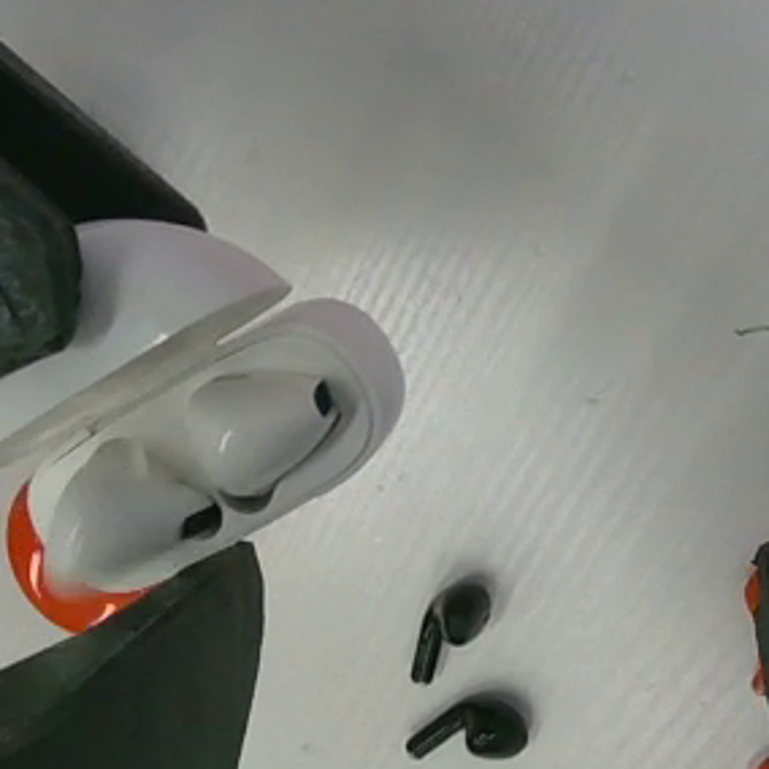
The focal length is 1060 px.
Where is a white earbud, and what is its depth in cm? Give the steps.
Pixel: (258, 426)
Opposite edges: (204, 470), (300, 374)
Span in the image = √((300 - 204)² + (470 - 374)²) = 136 px
Physical span ≈ 1.4 cm
Distance = focal length × physical span / span in the image = 1060 × 1.4 / 136 = 10.9 cm
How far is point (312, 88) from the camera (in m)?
0.242
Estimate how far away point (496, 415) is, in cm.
24.9
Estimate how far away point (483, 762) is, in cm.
27.0
